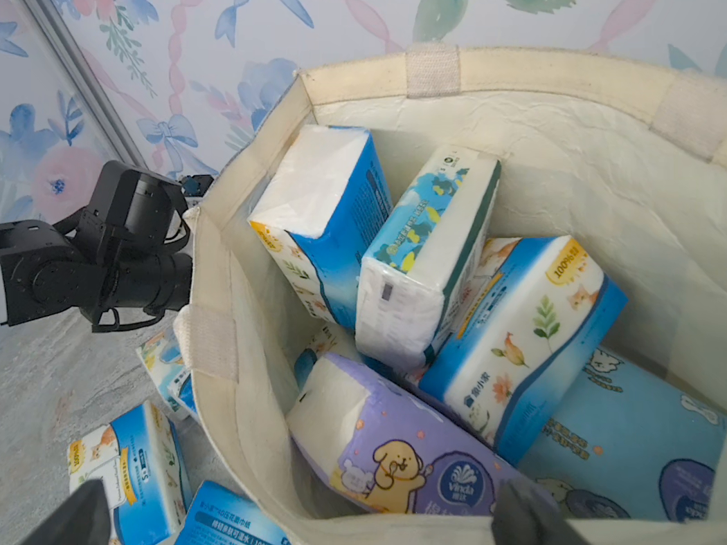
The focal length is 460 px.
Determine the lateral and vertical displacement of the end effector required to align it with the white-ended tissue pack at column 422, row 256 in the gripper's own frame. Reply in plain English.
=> It's 6.6 centimeters right and 5.0 centimeters down.
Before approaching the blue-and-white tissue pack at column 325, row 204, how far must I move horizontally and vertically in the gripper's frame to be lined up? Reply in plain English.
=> Move 0.6 centimeters right and 3.2 centimeters down.
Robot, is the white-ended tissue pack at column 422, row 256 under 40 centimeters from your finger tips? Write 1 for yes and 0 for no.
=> 1
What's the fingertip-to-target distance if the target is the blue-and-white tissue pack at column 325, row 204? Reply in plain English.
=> About 23.3 centimeters straight-line.
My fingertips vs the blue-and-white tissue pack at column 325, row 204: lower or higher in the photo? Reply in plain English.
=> In the photo, the fingertips appear lower than the blue-and-white tissue pack at column 325, row 204.
